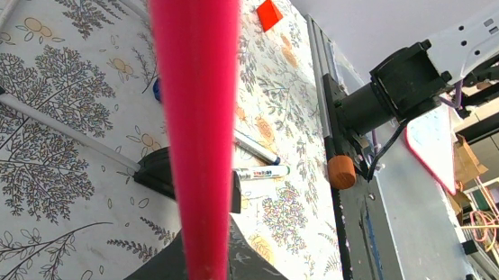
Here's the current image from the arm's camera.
[request] How far ahead of the fingertips is the white marker at x=260, y=173, measured along the gripper's pointing direction?
A. 27.1 cm
B. 13.4 cm
[reply] B
[request] Where does the white marker at x=260, y=173 sit, left or right, with respect to the gripper?
A. left
B. right
[reply] B
